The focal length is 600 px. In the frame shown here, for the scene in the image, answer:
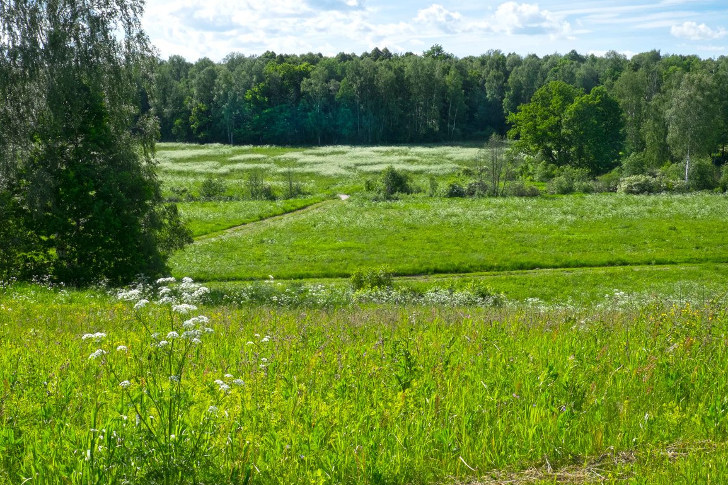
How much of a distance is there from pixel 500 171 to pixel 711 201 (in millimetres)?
17715

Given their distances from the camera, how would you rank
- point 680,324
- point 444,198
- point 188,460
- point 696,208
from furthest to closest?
point 444,198 → point 696,208 → point 680,324 → point 188,460

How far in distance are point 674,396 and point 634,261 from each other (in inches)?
1044

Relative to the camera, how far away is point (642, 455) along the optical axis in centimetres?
491

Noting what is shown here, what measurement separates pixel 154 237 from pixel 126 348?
17736 mm

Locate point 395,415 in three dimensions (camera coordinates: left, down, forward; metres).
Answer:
(-0.27, 1.49, 5.16)

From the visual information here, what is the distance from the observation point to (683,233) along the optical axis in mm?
35925

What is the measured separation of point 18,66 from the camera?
20615mm

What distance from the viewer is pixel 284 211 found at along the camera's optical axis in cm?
4696

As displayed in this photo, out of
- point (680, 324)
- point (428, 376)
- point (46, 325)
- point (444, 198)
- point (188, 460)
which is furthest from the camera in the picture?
point (444, 198)

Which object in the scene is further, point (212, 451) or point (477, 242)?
point (477, 242)

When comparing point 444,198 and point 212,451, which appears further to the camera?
point 444,198

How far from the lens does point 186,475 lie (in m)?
4.38

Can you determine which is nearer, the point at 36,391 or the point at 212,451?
the point at 212,451

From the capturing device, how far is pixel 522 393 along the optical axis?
5.92 meters

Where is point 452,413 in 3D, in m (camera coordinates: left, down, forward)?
(-0.83, 1.59, 5.57)

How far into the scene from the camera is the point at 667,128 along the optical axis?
73.0m

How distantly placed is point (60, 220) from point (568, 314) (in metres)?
17.1

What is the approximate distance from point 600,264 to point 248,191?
3371cm

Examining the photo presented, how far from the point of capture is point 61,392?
5.78 m

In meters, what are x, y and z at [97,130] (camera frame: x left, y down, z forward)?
(9.53, -4.02, 21.33)

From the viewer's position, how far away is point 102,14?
22086mm

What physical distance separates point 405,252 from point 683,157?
4911cm
